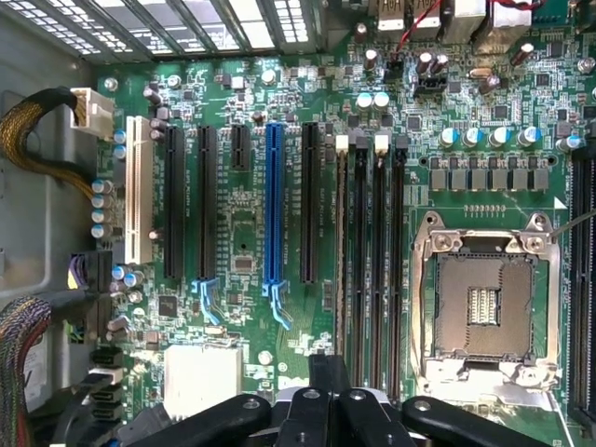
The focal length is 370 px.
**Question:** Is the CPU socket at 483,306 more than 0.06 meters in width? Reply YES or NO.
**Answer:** YES

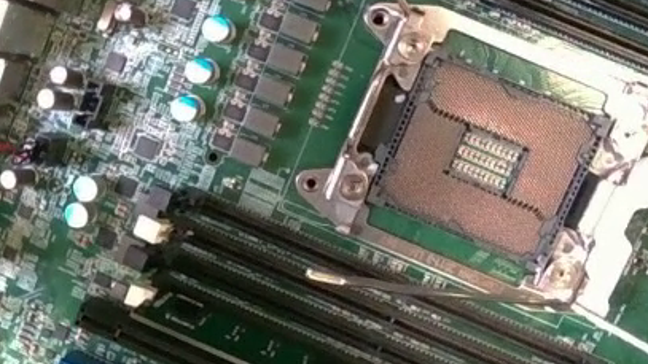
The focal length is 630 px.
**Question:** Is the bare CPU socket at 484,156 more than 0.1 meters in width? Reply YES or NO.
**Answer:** NO

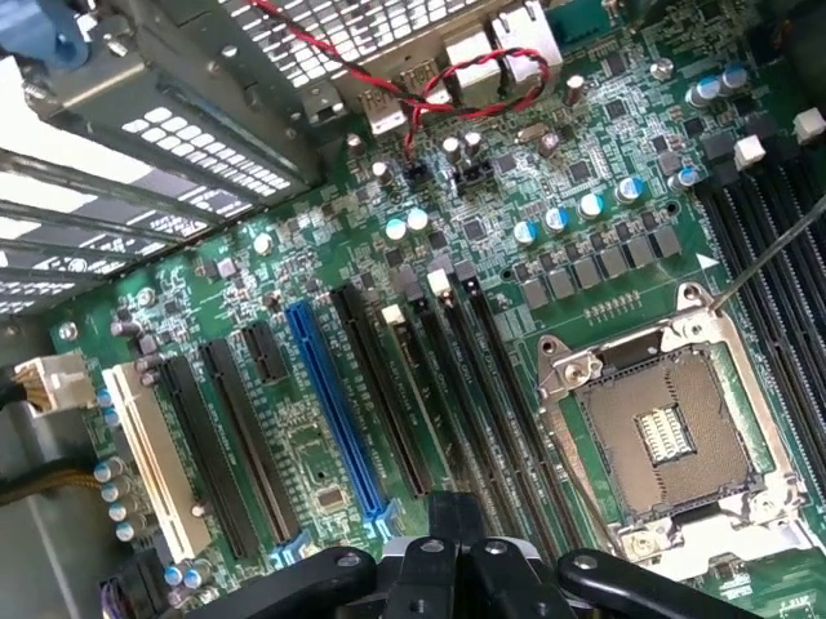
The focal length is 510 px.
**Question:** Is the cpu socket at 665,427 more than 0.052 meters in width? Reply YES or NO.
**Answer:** YES

